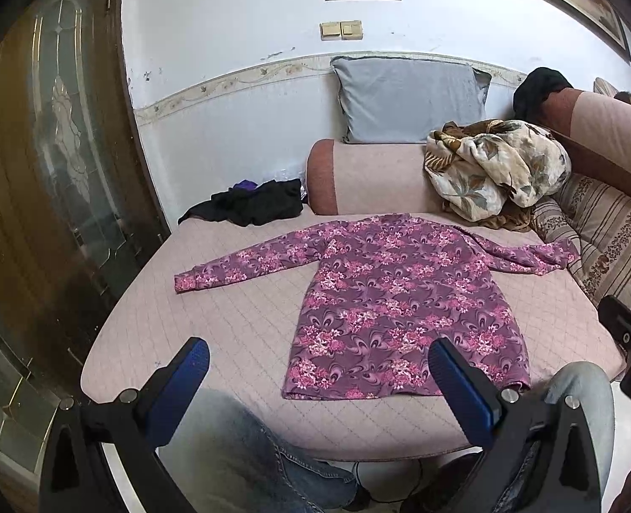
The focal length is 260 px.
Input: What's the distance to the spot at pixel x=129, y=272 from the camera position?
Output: 970 mm
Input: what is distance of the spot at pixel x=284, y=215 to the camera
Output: 836 mm
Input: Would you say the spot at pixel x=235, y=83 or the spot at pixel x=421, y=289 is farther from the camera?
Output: the spot at pixel x=235, y=83
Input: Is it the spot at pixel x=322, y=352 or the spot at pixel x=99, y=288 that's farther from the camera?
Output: the spot at pixel x=99, y=288
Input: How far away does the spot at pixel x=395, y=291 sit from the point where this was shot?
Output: 506 mm
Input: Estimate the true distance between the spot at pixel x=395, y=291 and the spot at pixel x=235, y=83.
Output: 1042 mm
